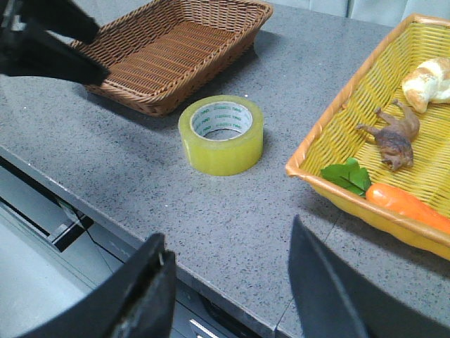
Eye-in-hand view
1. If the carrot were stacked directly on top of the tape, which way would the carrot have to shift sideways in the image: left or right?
Left.
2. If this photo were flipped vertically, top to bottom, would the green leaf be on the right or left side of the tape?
Right.
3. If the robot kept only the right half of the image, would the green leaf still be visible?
Yes.
